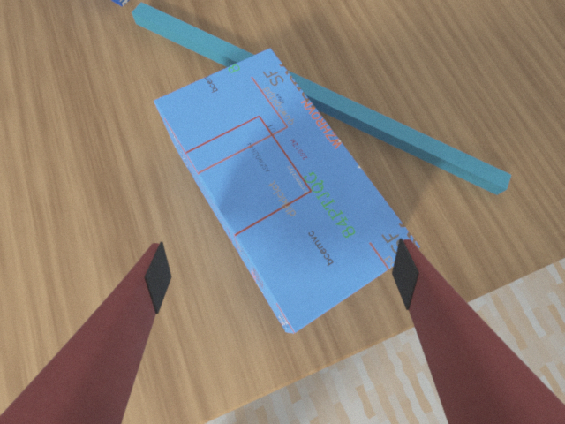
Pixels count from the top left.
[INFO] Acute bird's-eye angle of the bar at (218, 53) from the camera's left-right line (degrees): 27
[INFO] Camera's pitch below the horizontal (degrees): 71
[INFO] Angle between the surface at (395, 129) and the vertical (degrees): 90
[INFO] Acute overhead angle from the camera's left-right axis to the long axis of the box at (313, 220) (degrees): 58
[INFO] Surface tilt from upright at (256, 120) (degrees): 90
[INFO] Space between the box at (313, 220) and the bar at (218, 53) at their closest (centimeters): 1.3
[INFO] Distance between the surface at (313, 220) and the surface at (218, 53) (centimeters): 15.8
